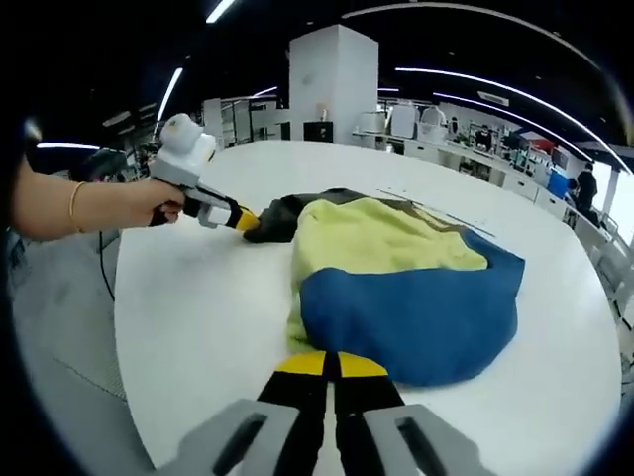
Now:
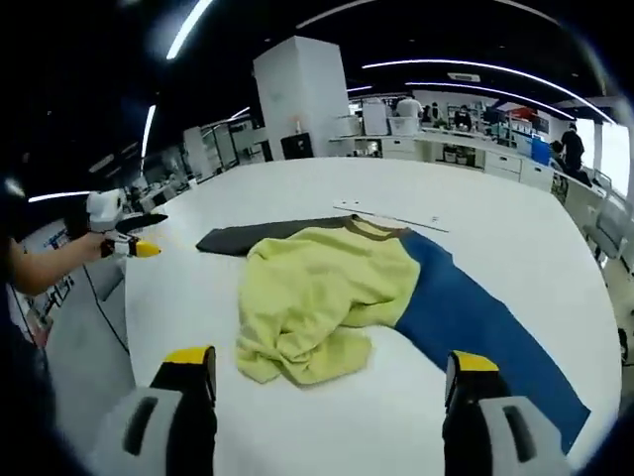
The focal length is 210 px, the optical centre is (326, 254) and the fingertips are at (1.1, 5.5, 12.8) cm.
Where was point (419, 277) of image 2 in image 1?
[487, 272]
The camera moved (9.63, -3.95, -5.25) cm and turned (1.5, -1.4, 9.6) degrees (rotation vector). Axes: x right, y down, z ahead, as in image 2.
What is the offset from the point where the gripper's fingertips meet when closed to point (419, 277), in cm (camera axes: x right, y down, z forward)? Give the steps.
Match in image 1: (487, 272)
Lens distortion: too large to triangulate
Estimated depth ≈ 27.6 cm
Right of the camera ≈ 13.1 cm
Down from the camera ≈ 3.2 cm
Offset = (right, down, depth) - fingertips = (13.1, 3.2, 27.6) - (1.1, 5.5, 12.8) = (12.0, -2.3, 14.8) cm
Between the fingers? no
